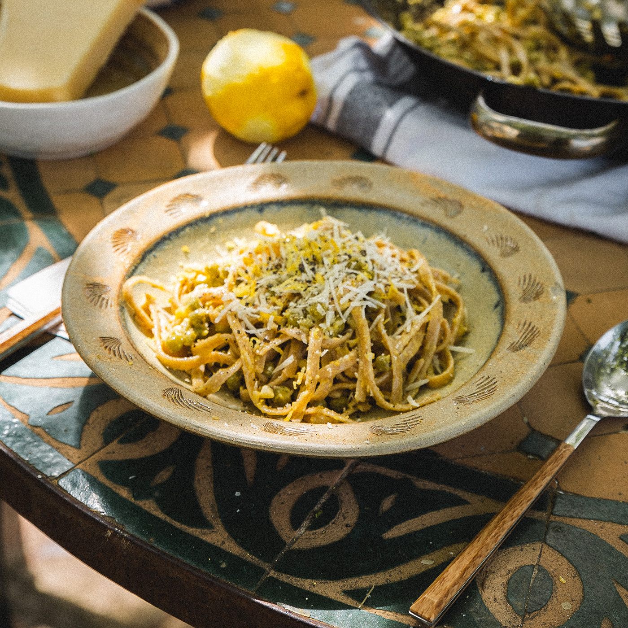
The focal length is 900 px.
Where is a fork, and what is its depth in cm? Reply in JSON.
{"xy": [266, 154], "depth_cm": 60.9}
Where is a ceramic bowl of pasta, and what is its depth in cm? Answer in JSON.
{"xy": [315, 308], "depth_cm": 44.0}
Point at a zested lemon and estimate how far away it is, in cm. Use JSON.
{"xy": [259, 86], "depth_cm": 59.9}
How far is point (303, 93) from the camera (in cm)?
62.1
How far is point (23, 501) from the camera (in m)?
0.422
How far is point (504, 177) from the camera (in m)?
0.610
